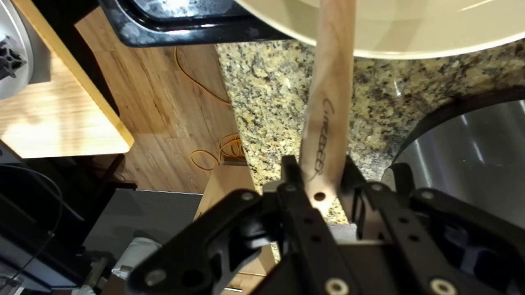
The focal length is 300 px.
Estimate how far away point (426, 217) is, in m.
0.117
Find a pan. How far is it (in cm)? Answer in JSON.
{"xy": [451, 33], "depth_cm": 17.6}
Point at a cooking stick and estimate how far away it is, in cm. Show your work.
Position in the image: (329, 102)
Edges: (307, 104), (349, 109)
Span in pixels = √((349 − 307)² + (109 − 104)²) = 42 px
True span ≈ 2.0 cm
Distance = focal length × true span / span in pixels = 300 × 2.0 / 42 = 14.3 cm
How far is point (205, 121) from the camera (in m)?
1.695
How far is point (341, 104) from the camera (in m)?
0.140
